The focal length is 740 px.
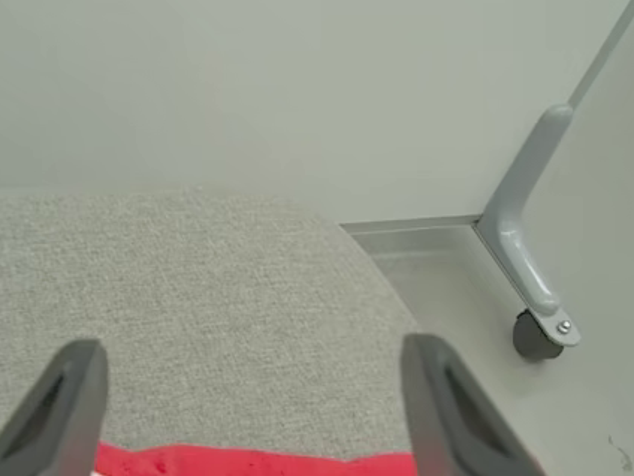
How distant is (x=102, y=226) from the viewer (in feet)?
1.15

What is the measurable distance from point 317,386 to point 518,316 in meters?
0.71

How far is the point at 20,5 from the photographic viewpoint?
55.5 cm

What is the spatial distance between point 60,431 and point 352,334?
0.905 ft

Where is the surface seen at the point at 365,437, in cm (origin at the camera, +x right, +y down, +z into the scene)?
(2.0, 8.3, 30.5)

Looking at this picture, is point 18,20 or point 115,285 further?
point 18,20

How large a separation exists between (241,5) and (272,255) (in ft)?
1.09

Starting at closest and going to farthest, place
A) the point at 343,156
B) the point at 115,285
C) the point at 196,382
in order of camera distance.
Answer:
1. the point at 196,382
2. the point at 115,285
3. the point at 343,156

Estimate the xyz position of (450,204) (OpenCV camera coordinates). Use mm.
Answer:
(159, -39, 936)

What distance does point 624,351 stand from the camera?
40.43 inches

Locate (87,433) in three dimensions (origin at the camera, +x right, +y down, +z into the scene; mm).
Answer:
(-29, 25, 90)

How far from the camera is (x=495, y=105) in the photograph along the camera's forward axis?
2.797ft

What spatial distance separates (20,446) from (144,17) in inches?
22.60

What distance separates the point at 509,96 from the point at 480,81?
45 millimetres

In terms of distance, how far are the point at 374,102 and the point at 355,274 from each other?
41.9cm

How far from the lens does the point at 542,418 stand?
2.920ft

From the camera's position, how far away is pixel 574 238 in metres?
1.11

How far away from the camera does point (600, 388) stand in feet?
3.16

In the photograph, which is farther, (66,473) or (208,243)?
(208,243)

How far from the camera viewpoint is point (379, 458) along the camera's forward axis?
0.914ft

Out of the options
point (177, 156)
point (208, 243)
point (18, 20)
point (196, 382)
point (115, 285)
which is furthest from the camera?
point (177, 156)

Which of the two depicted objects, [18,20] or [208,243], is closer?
[208,243]

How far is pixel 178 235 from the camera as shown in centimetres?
36.6
